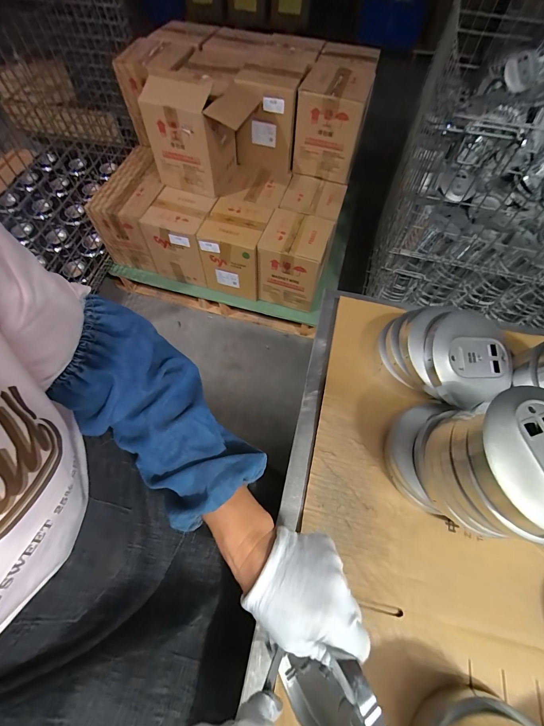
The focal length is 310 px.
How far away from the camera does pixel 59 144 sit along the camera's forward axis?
146.2 cm

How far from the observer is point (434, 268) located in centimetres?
104.6

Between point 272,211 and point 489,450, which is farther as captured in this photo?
point 272,211

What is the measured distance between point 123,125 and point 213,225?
0.775 metres

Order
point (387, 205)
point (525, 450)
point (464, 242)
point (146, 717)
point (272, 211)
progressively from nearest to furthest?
point (525, 450), point (146, 717), point (464, 242), point (272, 211), point (387, 205)

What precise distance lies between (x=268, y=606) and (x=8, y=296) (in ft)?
0.905

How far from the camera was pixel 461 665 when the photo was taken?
31.1cm

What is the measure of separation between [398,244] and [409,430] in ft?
2.971

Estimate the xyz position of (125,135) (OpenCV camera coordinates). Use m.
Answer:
(-0.654, -1.016, 1.374)

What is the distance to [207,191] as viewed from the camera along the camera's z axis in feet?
3.582

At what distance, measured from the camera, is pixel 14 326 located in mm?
185

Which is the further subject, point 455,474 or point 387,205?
point 387,205

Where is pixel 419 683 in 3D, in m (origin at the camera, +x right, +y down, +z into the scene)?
(0.147, 0.319, 0.306)

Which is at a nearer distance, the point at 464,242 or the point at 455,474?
the point at 455,474

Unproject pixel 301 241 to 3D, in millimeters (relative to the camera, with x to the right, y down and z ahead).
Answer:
(101, -421, 1060)

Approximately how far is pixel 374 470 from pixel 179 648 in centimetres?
32.5

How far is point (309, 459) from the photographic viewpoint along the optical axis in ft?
1.361

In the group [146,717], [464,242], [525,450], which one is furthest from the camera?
[464,242]

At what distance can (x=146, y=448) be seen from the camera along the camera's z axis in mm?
285

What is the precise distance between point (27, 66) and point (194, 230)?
1.103m

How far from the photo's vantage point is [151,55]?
1.008m

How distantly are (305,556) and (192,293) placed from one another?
3.922 feet

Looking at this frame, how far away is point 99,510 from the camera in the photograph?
31.8cm
